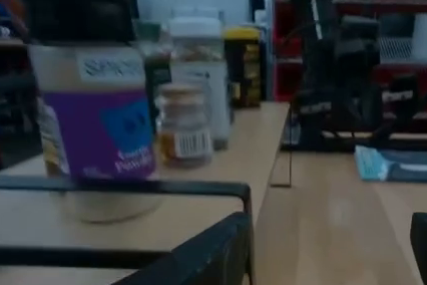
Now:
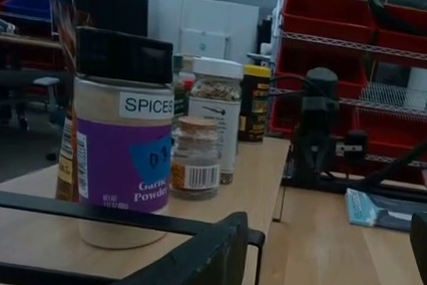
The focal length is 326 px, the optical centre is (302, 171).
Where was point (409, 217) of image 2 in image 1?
[422, 167]
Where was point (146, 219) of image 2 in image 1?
[128, 185]
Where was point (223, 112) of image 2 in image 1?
[207, 76]
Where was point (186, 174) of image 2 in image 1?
[176, 142]
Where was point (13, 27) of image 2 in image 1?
[7, 31]
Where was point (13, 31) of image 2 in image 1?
[8, 35]
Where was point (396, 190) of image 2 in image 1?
[407, 142]
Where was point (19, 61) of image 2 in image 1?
[20, 64]
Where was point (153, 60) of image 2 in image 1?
[109, 16]
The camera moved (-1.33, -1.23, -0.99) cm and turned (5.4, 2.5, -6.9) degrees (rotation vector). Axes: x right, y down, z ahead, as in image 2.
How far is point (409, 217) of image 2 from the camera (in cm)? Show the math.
Same point in image 1: (422, 167)
Lens distortion: small
Corrected for the turn = (422, 167) rotated by (-5.4, -2.5, 6.9) degrees = (404, 211)
Disparity in y = 211 − 217 = -6 px, too small to triangulate
Estimated depth ≈ 66.7 cm
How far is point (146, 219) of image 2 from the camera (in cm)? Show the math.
Same point in image 1: (128, 185)
Lens distortion: small
Corrected for the turn = (128, 185) rotated by (-5.4, -2.5, 6.9) degrees = (106, 194)
Disparity in x = 106 − 146 = -40 px
Pixels from centre = 106 − 302 = -196 px
Depth = (focal length × move right − pixels from centre × move ahead) ÷ disparity = (326 × (-1.33) − (-196) × (-0.99)) ÷ (-40) = (-433.58 − 194.04) ÷ (-40) = -627.62 ÷ (-40) = 15.7 cm
